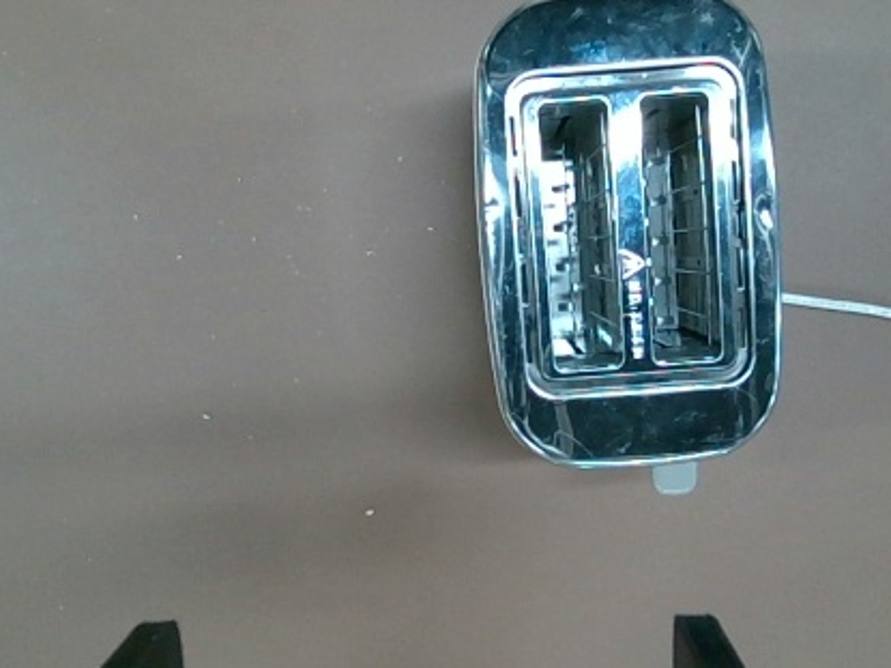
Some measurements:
(1) Estimate how much forward motion is left before the fingertips come level with the toaster. I need it in mm.
Solution: 277
(2) left/right distance from the fingertips to the toaster
I need it in mm.
Solution: right 89
